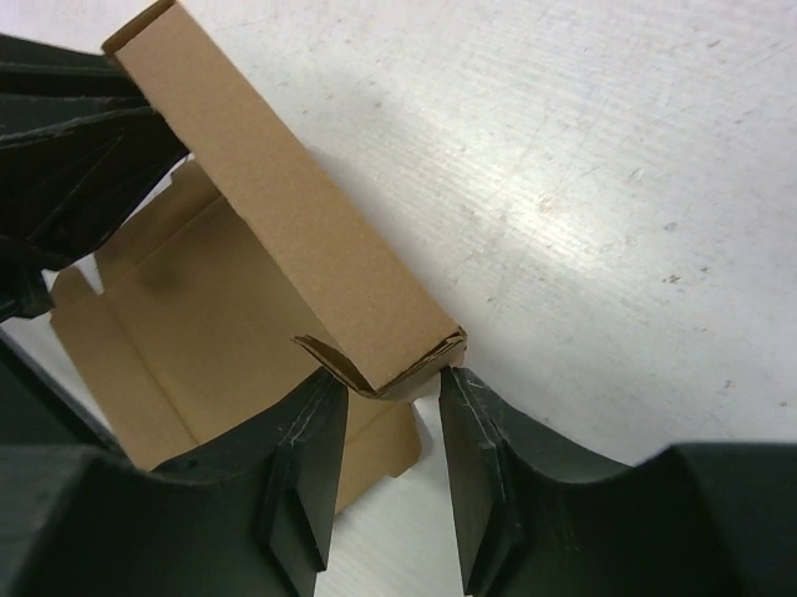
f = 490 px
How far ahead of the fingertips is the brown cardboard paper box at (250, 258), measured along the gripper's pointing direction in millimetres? 66
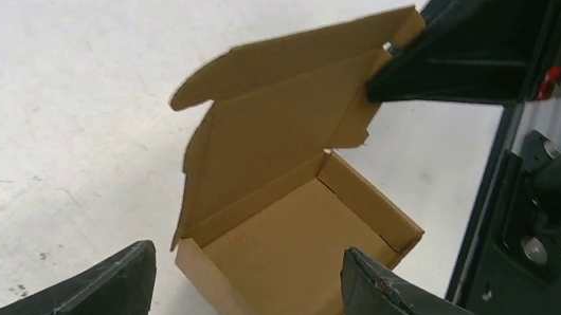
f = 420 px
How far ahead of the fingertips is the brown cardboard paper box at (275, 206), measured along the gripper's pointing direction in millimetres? 81
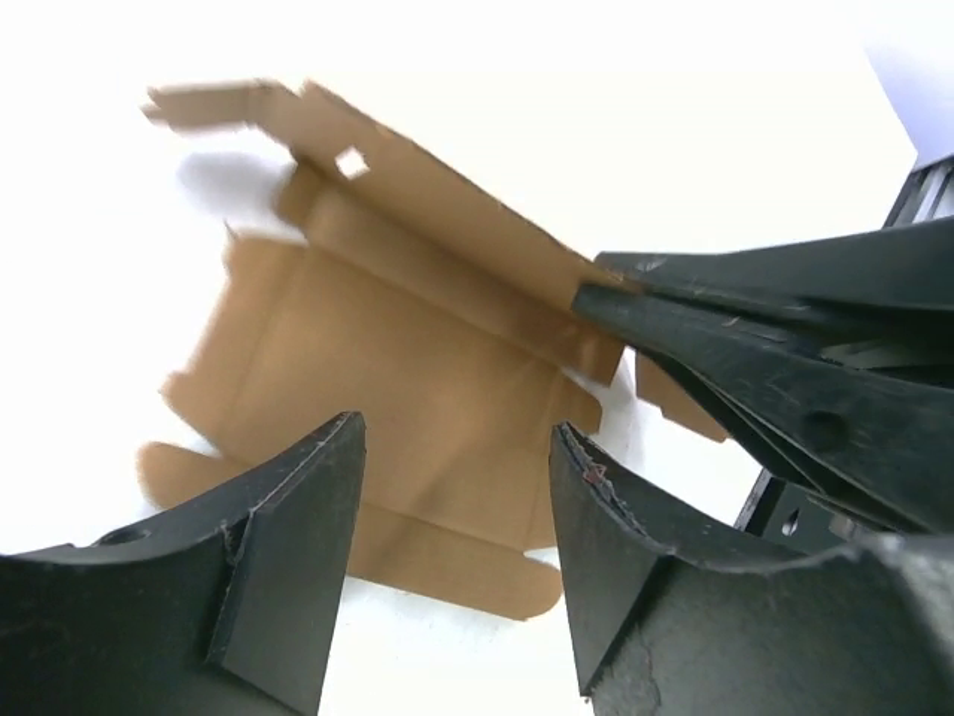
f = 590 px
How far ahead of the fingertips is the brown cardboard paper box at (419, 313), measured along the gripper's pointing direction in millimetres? 80
